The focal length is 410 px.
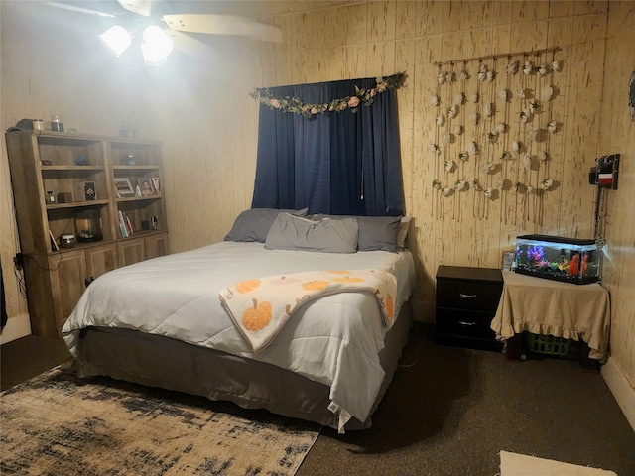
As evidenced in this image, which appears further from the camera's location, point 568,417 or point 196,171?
point 196,171

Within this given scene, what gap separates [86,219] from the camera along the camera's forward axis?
377cm

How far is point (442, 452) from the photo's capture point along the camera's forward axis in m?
1.87

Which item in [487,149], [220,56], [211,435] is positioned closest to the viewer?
[211,435]

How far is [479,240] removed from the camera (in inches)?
131

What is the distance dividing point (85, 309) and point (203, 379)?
86 centimetres

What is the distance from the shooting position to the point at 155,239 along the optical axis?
4.30 meters

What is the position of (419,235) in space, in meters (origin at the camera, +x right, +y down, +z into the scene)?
(0.87, -0.02, 3.52)

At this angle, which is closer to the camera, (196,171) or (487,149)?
(487,149)

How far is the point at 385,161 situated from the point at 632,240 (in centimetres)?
183

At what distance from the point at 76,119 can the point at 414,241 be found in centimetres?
321

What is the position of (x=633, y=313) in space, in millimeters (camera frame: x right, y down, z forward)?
(1620, 389, 2121)

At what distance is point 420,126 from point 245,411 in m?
2.51

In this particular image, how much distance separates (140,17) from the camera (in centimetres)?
276

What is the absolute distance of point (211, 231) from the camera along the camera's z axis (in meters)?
4.36

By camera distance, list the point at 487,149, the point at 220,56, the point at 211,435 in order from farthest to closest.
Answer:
the point at 220,56 → the point at 487,149 → the point at 211,435

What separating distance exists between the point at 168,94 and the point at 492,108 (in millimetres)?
3162

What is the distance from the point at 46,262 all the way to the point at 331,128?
255 cm

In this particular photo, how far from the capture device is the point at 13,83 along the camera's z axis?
324 cm

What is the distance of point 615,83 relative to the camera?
261 centimetres

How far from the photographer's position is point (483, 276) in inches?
118

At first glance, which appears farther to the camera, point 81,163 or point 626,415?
point 81,163

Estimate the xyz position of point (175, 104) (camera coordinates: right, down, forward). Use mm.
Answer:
(-1480, -1387, 4301)
